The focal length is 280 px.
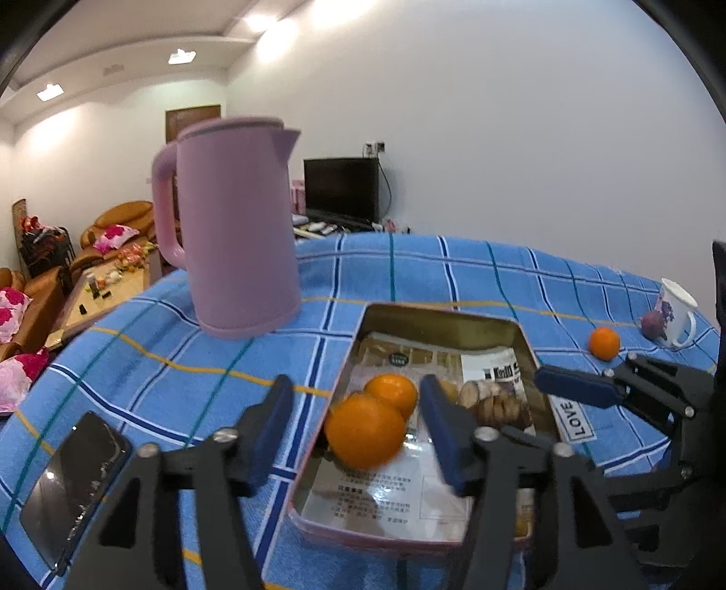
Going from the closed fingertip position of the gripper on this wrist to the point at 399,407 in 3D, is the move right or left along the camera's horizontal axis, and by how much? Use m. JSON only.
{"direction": "right", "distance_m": 0.030}

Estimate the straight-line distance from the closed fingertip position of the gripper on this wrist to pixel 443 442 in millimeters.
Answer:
58

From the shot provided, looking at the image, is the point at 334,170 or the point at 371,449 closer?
the point at 371,449

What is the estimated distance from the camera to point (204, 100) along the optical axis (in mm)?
2743

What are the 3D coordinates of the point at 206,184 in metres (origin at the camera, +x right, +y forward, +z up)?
(-0.135, 0.206, 0.114)

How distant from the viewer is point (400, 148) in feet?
4.96

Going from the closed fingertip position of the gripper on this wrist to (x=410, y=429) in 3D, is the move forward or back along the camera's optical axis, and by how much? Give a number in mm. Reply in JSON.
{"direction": "forward", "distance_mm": 54}

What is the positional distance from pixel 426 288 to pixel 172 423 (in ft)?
1.03

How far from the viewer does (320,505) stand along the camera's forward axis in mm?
133

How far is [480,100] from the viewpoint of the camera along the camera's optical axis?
1031 millimetres

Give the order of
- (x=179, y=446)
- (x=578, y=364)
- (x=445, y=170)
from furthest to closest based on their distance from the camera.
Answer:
(x=445, y=170)
(x=578, y=364)
(x=179, y=446)

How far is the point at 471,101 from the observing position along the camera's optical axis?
1.07 meters

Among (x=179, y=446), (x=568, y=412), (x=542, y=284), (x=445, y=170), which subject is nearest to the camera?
(x=179, y=446)

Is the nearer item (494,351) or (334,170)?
(494,351)

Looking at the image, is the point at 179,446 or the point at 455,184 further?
the point at 455,184

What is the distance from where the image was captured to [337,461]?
0.16 meters

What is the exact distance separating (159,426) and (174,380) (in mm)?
54

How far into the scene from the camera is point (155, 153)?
2631mm

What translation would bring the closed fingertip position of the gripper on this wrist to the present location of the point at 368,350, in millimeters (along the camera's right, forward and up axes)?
(12, 127, -2)

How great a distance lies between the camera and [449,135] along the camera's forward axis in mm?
1250

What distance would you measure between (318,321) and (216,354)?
0.12m

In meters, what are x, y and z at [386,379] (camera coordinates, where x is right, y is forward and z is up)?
(0.022, 0.188, -0.048)

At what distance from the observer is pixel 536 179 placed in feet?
3.36

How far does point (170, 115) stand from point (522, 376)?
14.905ft

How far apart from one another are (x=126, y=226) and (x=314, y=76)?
2.57 m

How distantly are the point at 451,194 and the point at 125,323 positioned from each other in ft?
5.14

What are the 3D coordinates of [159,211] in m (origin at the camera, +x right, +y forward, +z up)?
(-0.240, 0.261, 0.121)
